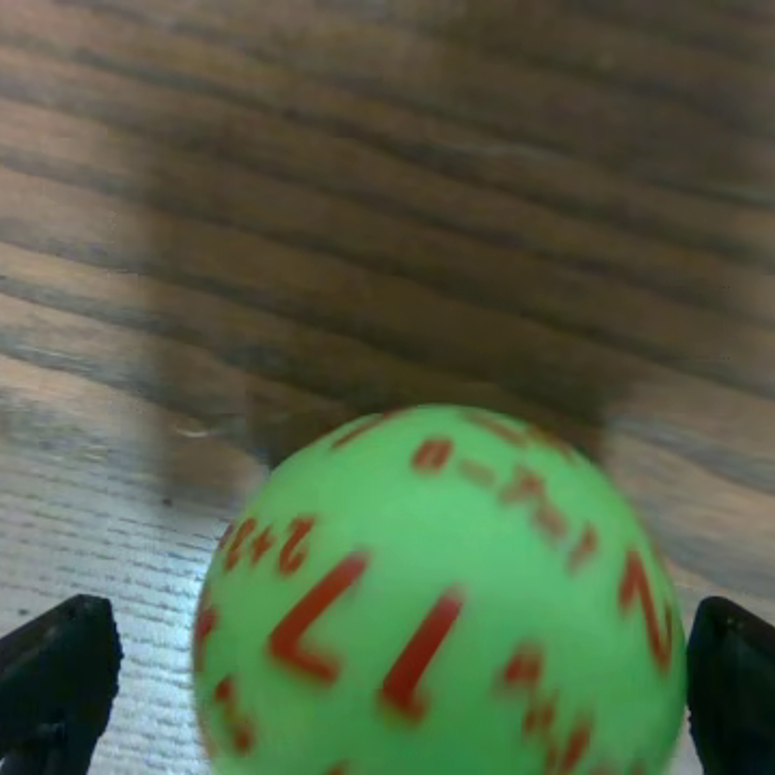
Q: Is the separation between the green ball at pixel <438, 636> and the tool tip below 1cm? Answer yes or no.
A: no
